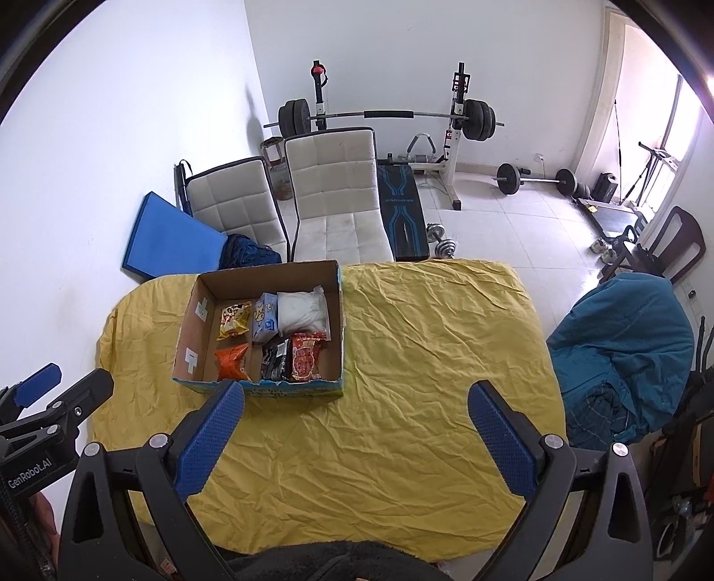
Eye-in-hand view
Prompt: What's the camera depth reading for the orange pack seen at <232, 359>?
Response: Around 50.3 cm.

Prompt: Calculate the distance from pixel <559, 359> to pixel <389, 422>.
Response: Around 69.7 cm.

Prompt: Pixel <347, 225> vs pixel <455, 377>, which is nearer the lens?
Response: Pixel <455, 377>.

Prompt: Locate an open cardboard box with one point.
Response: <190, 330>

Prompt: Pixel <246, 153> from the yellow-covered table seen at <401, 424>, distance?
Response: Around 180.1 cm.

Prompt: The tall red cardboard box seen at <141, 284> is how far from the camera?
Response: Tall red cardboard box not visible.

